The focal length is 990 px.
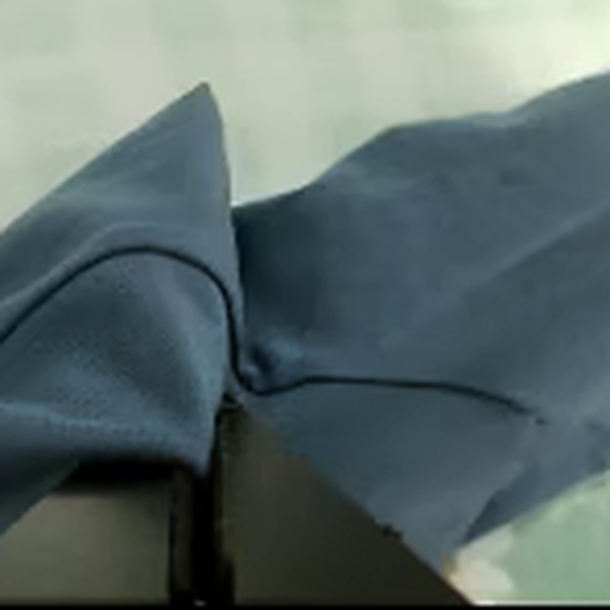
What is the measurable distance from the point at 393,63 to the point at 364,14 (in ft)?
0.099

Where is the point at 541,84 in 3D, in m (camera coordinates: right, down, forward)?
(0.141, -0.132, 0.602)

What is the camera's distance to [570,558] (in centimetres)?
54.8

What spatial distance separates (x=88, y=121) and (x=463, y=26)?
25.3cm

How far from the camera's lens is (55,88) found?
0.401 metres

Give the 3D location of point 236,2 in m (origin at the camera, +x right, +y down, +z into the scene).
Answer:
(-0.032, -0.145, 0.469)

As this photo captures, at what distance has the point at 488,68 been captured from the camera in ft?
1.884

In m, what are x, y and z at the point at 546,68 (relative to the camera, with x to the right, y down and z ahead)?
(0.144, -0.143, 0.607)

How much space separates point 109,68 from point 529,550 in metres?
0.324

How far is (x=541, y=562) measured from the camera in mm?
534

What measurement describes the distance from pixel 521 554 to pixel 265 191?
23.1 cm

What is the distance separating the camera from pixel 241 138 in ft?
1.501

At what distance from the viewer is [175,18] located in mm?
446

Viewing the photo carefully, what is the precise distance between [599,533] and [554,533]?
0.038m

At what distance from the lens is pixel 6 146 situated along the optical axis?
0.384 metres

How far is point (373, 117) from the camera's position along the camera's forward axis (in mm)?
512

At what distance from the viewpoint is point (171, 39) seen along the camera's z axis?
1.450 feet

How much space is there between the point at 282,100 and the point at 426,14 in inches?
4.84
